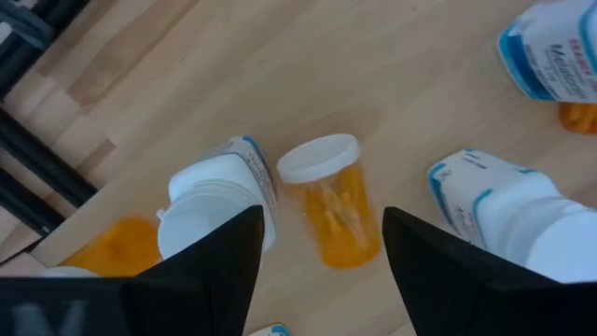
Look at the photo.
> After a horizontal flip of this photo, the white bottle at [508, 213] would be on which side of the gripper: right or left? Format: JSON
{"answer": "left"}
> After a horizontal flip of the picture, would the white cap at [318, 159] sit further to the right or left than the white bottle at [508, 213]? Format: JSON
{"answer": "right"}
